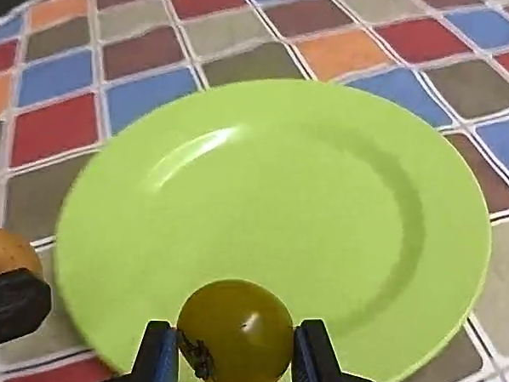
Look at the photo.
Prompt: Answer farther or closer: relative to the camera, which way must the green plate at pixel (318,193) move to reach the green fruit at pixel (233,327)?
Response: closer

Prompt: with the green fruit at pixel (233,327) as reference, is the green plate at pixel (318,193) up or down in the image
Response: up

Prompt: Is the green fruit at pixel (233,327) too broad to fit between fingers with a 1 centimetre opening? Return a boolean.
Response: true

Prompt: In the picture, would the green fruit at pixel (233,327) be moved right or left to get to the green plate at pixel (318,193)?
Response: right

